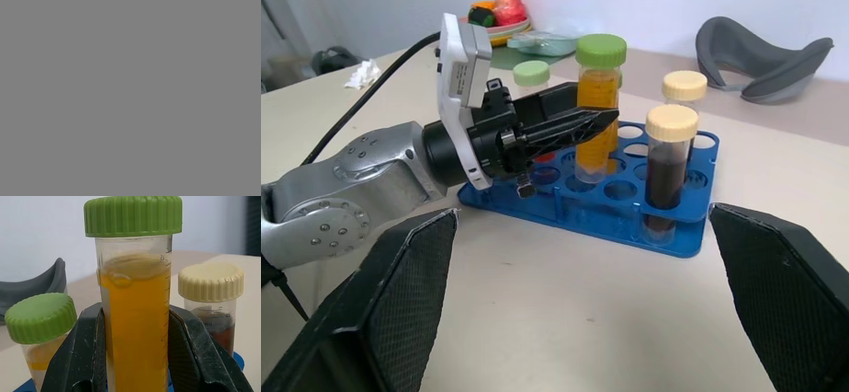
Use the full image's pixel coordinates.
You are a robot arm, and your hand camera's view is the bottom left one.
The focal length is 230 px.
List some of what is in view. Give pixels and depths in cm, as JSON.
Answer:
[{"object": "yellow tube", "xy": [135, 325], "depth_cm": 8.0}]

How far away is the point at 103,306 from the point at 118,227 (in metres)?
0.033

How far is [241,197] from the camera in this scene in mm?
973

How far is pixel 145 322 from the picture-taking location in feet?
0.262

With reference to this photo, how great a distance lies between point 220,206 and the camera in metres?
0.896

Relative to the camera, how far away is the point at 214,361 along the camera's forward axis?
0.064m

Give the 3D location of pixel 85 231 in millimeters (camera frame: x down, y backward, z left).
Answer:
(-22, -78, 16)

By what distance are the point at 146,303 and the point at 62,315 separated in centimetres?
4.8

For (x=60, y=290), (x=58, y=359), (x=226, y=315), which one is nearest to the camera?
(x=58, y=359)

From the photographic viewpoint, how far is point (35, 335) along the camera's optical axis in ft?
0.345

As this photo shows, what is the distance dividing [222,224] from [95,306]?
963 mm

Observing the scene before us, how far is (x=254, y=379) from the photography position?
0.661 feet

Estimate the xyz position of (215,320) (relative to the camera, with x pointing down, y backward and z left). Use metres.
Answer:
(0.015, -0.134, -0.049)

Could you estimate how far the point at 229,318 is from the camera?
13.5 centimetres

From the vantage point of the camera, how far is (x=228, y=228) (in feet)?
3.147

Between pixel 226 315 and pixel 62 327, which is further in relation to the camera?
pixel 226 315

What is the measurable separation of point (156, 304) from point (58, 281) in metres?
0.380

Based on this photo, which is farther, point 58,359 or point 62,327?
point 62,327
